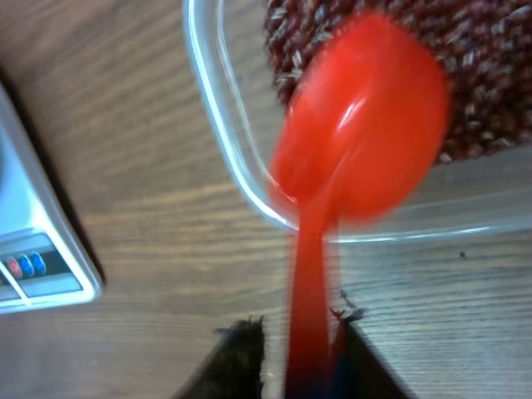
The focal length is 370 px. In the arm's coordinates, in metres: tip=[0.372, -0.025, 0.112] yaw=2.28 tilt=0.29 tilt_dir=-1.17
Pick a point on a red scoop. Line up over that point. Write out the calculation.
Red scoop: at (366, 124)
Spot straight below the gripper: (364, 200)
Offset right in the picture: about 0.008 m
Offset up in the picture: about 0.049 m
Picture right, in the arm's axes = (cos(yaw), sin(yaw)) = (cos(2.28), sin(2.28)) = (-0.651, 0.759)
Picture up, in the arm's axes = (-sin(yaw), cos(yaw)) = (-0.759, -0.651)
Move = offset right * picture right + offset up * picture up = 0.008 * (-0.651, 0.759) + 0.049 * (-0.759, -0.651) = (-0.042, -0.026) m
Goal = tip + move = (0.372, -0.025) + (-0.042, -0.026) = (0.330, -0.051) m
Distance to move = sqrt((-0.042)^2 + (-0.026)^2) = 0.049 m
Lined up before the move (within 0.02 m)? 0.049 >= 0.02, so no
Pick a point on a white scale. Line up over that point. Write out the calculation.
White scale: at (21, 268)
Spot straight below the gripper: (364, 200)
Offset right in the picture: about -0.253 m
Offset up in the picture: about -0.077 m
Picture right, in the arm's axes = (cos(yaw), sin(yaw)) = (cos(2.28), sin(2.28)) = (-0.651, 0.759)
Picture up, in the arm's axes = (-sin(yaw), cos(yaw)) = (-0.759, -0.651)
Move = offset right * picture right + offset up * picture up = -0.253 * (-0.651, 0.759) + (-0.077) * (-0.759, -0.651) = (0.223, -0.142) m
Goal = tip + move = (0.372, -0.025) + (0.223, -0.142) = (0.595, -0.167) m
Distance to move = sqrt(0.223^2 + (-0.142)^2) = 0.264 m
Lined up before the move (within 0.02 m)? 0.264 >= 0.02, so no
